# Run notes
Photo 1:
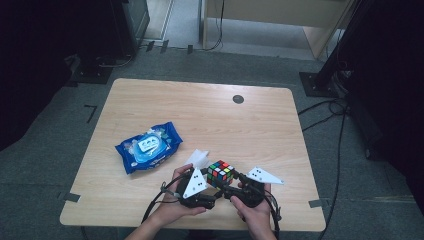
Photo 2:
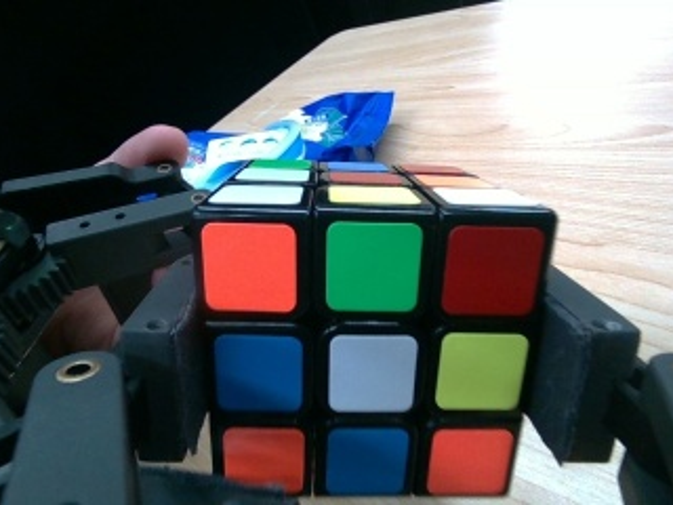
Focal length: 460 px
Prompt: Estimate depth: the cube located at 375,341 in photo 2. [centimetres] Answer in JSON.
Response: {"value_cm": 7.7}

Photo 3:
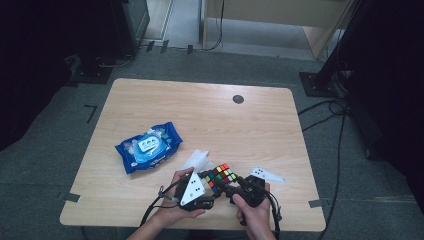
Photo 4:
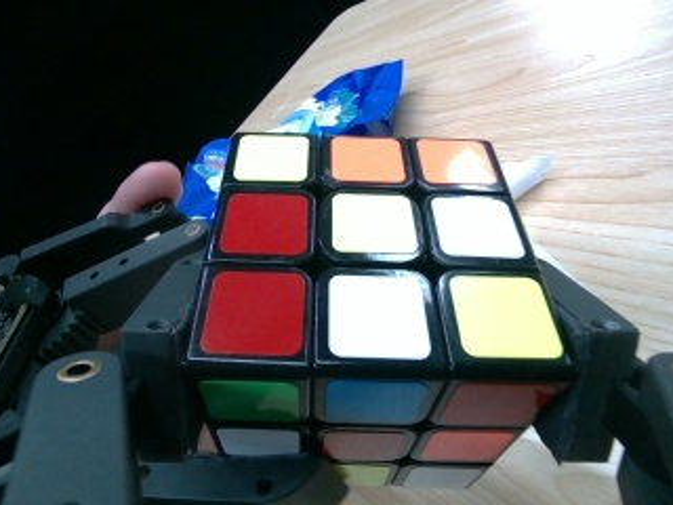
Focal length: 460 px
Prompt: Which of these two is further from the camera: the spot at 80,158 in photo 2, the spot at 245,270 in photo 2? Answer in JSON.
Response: {"value": "spot at 80,158 in photo 2"}

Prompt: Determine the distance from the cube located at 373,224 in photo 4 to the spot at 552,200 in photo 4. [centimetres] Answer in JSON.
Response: {"value_cm": 16.1}

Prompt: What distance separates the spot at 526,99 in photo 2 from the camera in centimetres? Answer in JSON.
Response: {"value_cm": 32.7}

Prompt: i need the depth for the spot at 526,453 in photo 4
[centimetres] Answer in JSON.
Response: {"value_cm": 15.1}

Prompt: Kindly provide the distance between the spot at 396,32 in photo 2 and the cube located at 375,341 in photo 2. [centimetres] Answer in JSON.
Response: {"value_cm": 56.3}

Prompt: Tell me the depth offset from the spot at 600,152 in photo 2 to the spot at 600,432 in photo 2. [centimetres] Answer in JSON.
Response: {"value_cm": -18.4}

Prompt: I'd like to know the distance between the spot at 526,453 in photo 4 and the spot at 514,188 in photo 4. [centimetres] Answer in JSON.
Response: {"value_cm": 12.8}

